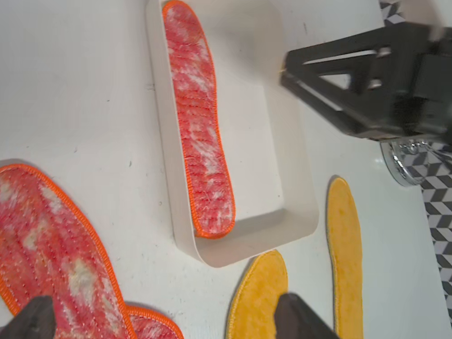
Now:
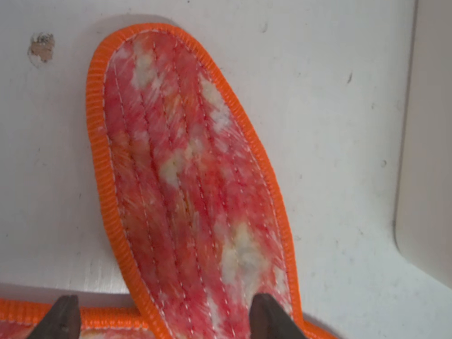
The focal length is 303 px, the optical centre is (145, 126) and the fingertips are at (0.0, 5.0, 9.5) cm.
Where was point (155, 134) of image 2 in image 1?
[17, 224]
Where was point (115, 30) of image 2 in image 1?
out of view
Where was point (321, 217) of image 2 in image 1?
[130, 243]
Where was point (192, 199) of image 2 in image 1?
[45, 253]
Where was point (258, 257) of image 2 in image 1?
[90, 275]
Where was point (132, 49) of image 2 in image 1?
out of view
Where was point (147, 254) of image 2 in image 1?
[22, 292]
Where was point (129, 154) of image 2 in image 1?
[2, 239]
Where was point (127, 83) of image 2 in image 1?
out of view
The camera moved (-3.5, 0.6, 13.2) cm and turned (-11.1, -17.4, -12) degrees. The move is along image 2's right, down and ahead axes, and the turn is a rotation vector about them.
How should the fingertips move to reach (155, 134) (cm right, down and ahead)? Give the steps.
In image 1: (17, 224)
Lens distortion: small
With the camera's turn undone = (17, 224) rotated by (11.1, 17.4, 12) degrees = (108, 141)
Disparity in x = 108 - 155 = -47 px
Pixels from centre = 108 - 145 = -37 px
Depth = (focal length * move right - pixels from centre * move ahead) / disparity = (303 * (-3.5) - (-37) * 13.2) / (-47) = (-1060.5 - (-488.4)) / (-47) = -572.1 / (-47) = 12.2 cm
Right of the camera = (x - centre x) * depth / focal length = (155 - 145) * 12.2 / 303 = 0.4 cm
Down from the camera = (y - centre y) * depth / focal length = (134 - 126) * 12.2 / 303 = 0.3 cm
From the fingertips = (right, down, depth) - fingertips = (0.4, 0.3, 12.2) - (0.0, 5.0, 9.5) = (0.4, -4.7, 2.7) cm
If I closed now, would that point be between the fingertips? no
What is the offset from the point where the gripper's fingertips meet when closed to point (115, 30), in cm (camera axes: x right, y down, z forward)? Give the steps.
In image 1: out of view, so can't triangulate
Depth by eye: about 12.6 cm
Right of the camera: about -1.3 cm
Down from the camera: about -3.7 cm
From the fingertips = (right, down, depth) - fingertips = (-1.3, -3.7, 12.6) - (0.0, 5.0, 9.5) = (-1.3, -8.7, 3.1) cm
If I closed now, would that point be between the fingertips? no
